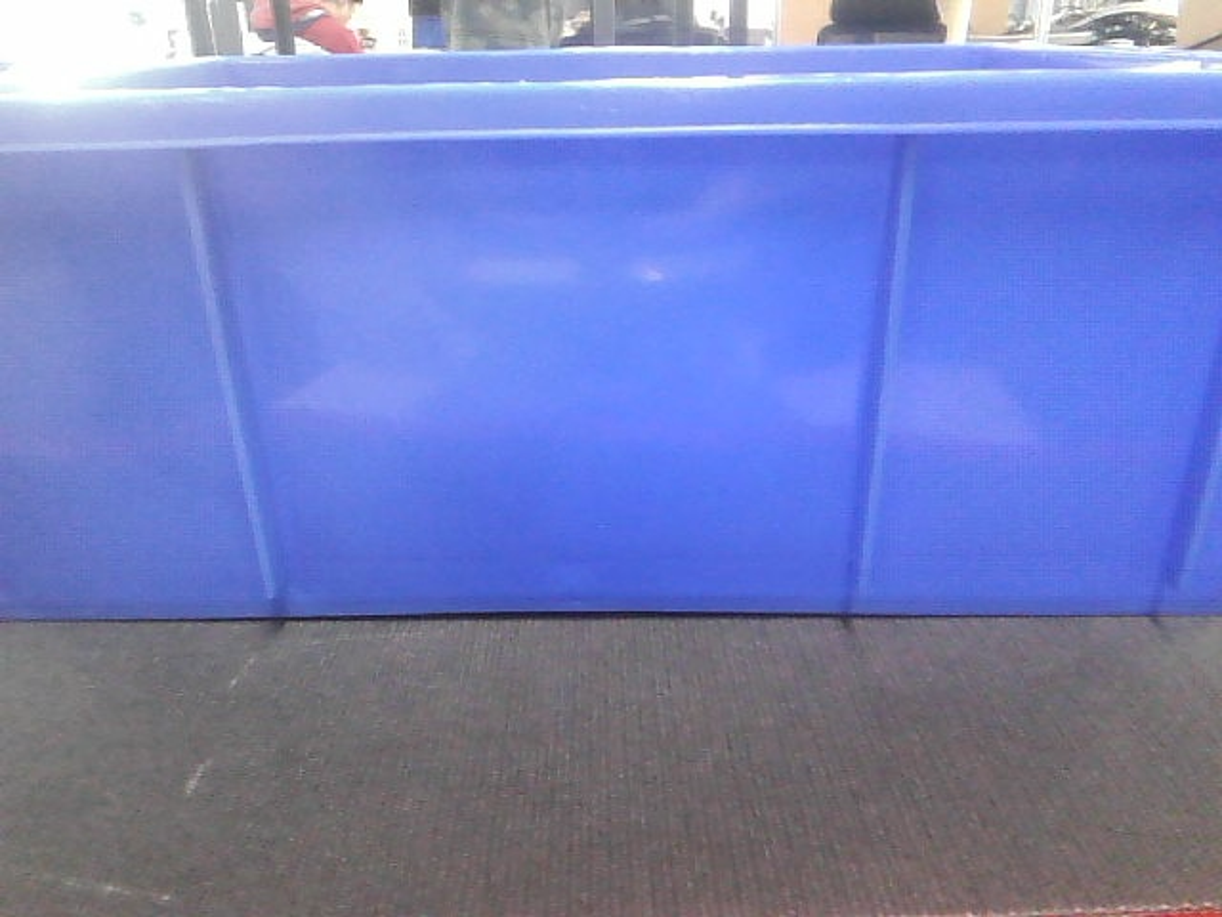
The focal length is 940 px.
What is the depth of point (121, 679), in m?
0.298
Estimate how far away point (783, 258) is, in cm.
26.7
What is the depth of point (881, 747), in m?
0.263
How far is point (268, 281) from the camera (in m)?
0.274
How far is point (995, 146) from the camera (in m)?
0.256
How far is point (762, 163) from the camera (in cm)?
25.6
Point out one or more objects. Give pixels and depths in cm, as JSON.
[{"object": "blue plastic bin", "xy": [757, 329], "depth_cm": 27.4}, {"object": "dark conveyor belt", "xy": [459, 761], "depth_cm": 26.2}]
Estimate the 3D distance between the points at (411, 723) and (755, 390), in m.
0.142
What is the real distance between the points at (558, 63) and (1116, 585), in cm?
41.6
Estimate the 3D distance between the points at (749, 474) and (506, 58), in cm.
36.8
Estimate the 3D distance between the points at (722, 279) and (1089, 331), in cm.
11.0
